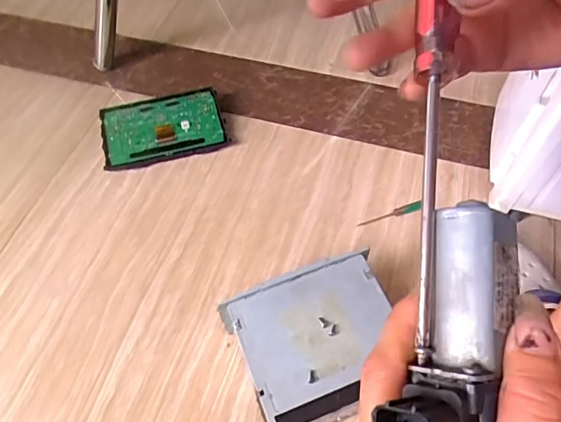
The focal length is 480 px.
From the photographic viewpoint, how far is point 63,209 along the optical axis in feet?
2.398

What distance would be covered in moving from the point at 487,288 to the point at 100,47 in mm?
765

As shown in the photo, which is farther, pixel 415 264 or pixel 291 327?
pixel 415 264

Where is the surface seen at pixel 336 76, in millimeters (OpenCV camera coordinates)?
(93, -222, 788)

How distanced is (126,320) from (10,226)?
0.254 metres

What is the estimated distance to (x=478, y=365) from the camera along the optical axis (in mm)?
177

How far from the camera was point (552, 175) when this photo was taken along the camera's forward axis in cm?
61.9

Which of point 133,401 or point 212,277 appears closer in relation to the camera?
point 133,401

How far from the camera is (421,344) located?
0.611 feet

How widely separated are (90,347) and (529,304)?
1.803ft

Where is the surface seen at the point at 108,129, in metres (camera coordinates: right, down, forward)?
(-0.267, -0.126, 0.740)

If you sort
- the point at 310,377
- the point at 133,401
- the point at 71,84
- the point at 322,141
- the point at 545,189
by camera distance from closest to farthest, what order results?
the point at 310,377, the point at 133,401, the point at 545,189, the point at 322,141, the point at 71,84

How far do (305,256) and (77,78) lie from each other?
516 millimetres

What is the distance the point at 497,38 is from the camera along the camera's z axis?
0.229 meters

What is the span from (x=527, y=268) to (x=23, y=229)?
71.3cm

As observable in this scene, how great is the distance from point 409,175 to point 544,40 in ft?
1.650

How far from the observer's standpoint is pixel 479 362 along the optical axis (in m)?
0.177

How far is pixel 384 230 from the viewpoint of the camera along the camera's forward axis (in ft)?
2.259

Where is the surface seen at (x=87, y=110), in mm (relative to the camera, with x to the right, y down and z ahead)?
(-333, -174, 825)

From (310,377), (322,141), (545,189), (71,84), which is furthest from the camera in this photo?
(71,84)

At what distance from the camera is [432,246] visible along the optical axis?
194mm

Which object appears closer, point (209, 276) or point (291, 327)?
point (291, 327)

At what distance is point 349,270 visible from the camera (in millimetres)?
555
